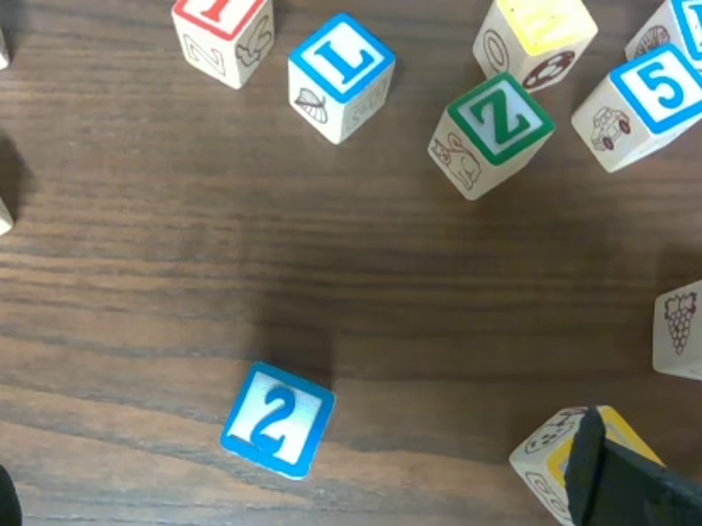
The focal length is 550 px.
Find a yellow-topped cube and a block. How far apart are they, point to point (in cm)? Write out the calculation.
Yellow-topped cube: at (536, 33), depth ≈ 21.0 cm
Block: at (341, 67), depth ≈ 20.6 cm
Difference across the image ≈ 7.7 cm
Depth difference = 21.0 - 20.6 = 0.4 cm
Distance = √(difference across the image² + depth difference²) = √(7.7² + 0.4²) = 7.7 cm
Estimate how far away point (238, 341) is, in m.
0.214
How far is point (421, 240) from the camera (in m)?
0.223
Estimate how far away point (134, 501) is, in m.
0.201
